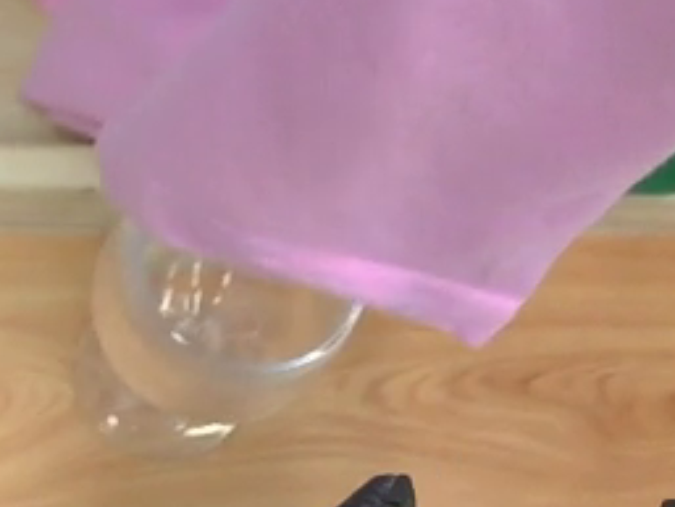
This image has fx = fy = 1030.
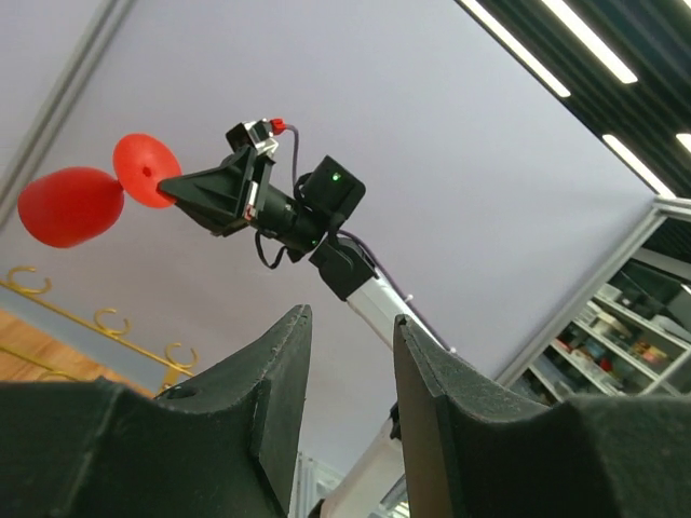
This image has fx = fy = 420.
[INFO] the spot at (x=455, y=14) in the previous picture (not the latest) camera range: 16.3 centimeters
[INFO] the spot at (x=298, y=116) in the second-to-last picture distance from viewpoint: 19.8 centimeters
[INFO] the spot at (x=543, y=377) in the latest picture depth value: 458.1 centimeters
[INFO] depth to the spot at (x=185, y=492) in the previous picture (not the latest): 41.5 centimeters
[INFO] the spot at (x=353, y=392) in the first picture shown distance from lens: 44.4 centimeters
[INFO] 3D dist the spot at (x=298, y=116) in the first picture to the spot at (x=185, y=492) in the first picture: 25.3 centimeters
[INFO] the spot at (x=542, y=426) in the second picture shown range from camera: 3.9 centimeters
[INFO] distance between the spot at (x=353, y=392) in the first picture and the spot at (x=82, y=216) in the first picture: 12.7 centimeters
